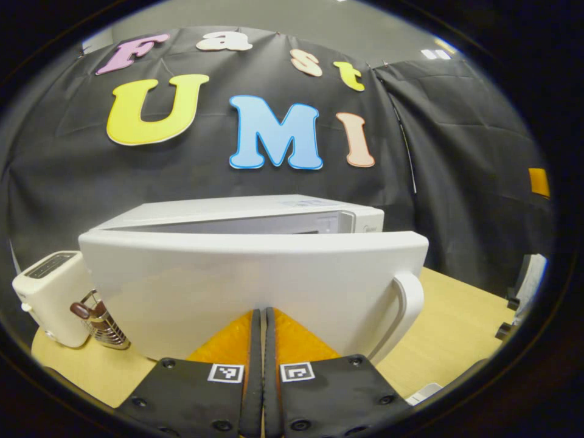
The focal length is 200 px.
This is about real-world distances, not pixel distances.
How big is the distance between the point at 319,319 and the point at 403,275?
0.319 ft

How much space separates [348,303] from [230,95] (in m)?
0.742

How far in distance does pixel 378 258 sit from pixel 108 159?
2.172 feet

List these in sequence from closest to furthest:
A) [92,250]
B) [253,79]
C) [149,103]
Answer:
1. [92,250]
2. [149,103]
3. [253,79]

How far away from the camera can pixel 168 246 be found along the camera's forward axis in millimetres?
124

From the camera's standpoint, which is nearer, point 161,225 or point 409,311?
point 409,311

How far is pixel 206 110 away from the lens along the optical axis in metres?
0.502

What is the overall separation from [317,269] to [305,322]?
0.068m

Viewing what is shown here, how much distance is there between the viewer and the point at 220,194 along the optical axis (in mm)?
569

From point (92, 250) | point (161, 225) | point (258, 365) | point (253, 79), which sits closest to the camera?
point (258, 365)

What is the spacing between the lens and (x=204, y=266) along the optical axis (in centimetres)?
13.1

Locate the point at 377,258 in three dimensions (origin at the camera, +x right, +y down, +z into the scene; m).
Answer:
(0.076, 0.039, 0.157)

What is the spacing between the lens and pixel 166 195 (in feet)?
1.568

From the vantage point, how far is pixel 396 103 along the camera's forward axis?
0.971 m

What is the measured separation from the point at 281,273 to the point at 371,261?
0.259 feet

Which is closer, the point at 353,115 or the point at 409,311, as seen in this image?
the point at 409,311

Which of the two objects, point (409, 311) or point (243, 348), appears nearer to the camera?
point (243, 348)

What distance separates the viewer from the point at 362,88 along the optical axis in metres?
0.899

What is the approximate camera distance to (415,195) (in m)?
1.008

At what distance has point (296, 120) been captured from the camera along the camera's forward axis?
0.681m

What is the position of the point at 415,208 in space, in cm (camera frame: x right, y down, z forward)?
(75.6, -7.4, 100.7)

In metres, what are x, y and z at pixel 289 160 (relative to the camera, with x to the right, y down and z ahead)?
(-0.002, -0.240, 0.676)

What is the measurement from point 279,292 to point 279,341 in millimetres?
53
